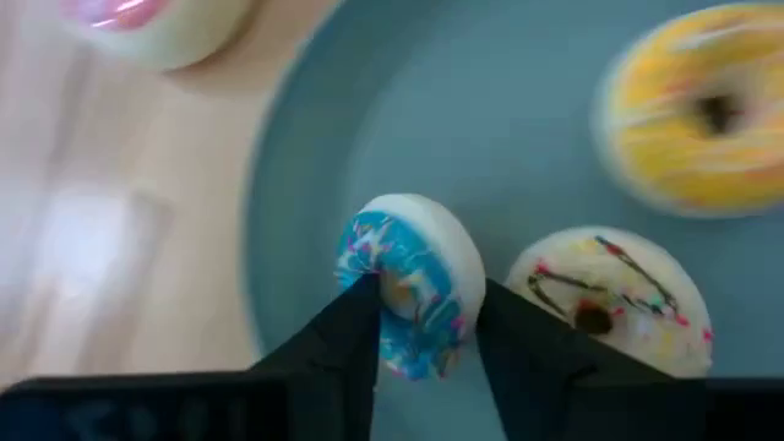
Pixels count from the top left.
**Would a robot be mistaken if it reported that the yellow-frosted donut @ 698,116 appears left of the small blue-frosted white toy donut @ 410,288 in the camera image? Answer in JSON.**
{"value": "yes"}

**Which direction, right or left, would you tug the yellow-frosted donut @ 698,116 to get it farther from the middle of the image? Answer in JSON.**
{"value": "right"}

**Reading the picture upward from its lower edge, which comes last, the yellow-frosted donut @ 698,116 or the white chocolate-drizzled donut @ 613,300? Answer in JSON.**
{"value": "the yellow-frosted donut"}

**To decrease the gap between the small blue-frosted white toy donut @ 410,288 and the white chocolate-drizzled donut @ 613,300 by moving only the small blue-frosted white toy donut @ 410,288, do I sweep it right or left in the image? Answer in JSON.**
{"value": "right"}

